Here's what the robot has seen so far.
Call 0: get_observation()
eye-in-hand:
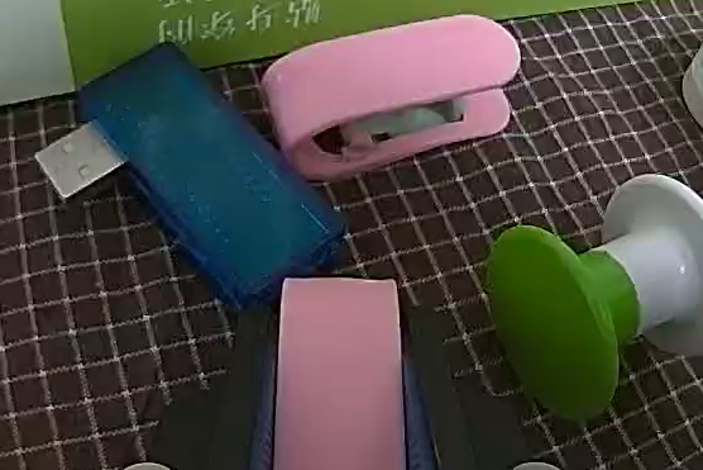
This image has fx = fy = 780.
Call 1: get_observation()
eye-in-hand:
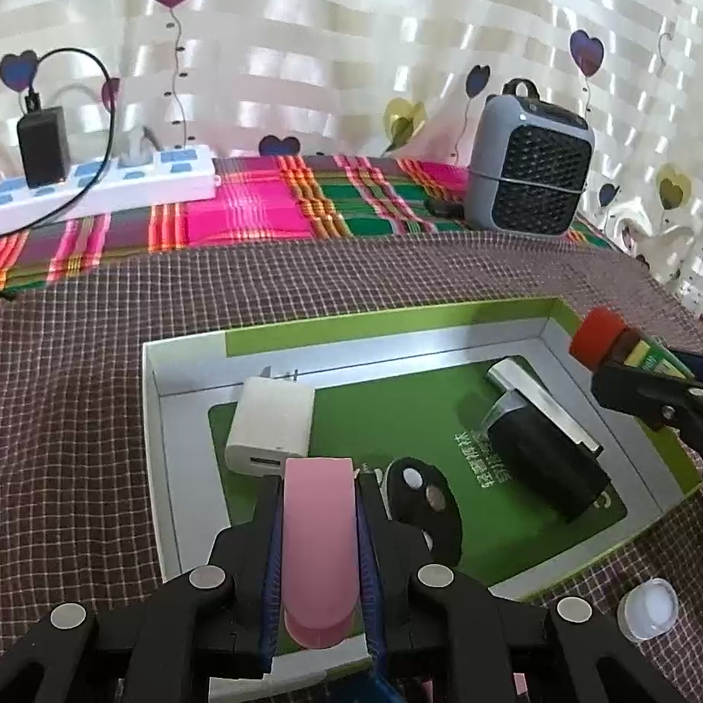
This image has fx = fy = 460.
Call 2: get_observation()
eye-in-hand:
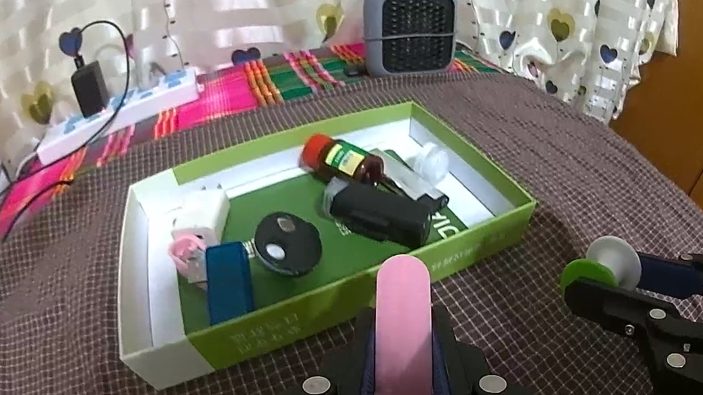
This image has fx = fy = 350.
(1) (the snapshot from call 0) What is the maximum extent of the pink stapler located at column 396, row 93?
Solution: About 1.9 in, I think.
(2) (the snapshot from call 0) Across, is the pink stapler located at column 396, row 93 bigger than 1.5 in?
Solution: No
